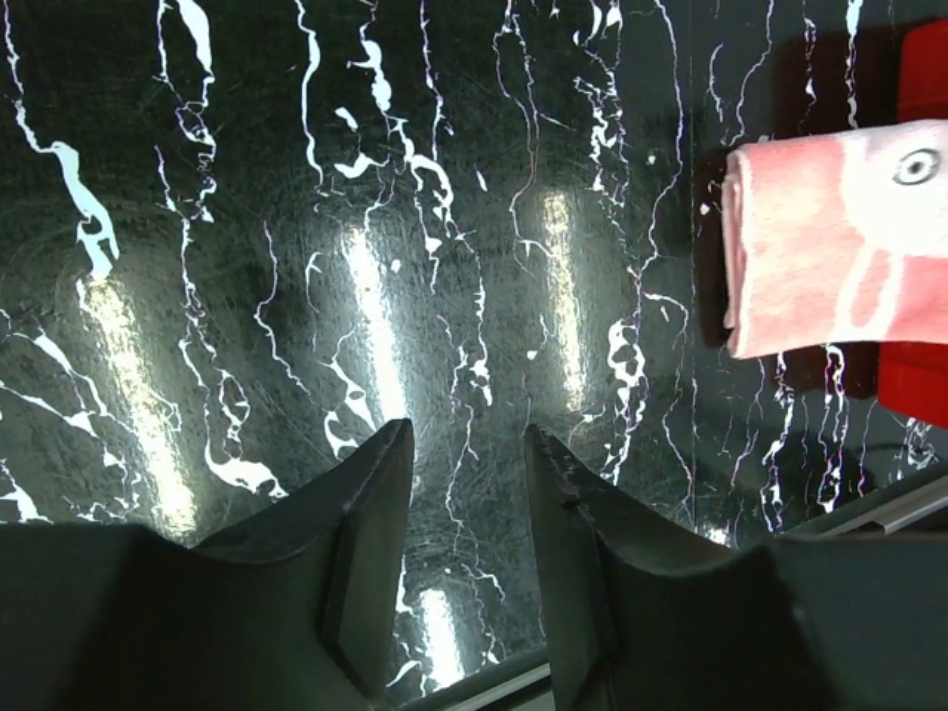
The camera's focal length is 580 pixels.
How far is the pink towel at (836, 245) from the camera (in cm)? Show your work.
Physical span: about 12.5 cm
Opposite edges: (834, 135), (838, 341)
Span in pixels = sqrt((838 - 834)^2 + (341 - 135)^2) = 206 px
Distance from the camera = focal length * physical span / span in pixels = 580 * 12.5 / 206 = 35.2 cm
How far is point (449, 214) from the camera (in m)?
0.280
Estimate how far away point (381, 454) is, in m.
0.113
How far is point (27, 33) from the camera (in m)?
0.205
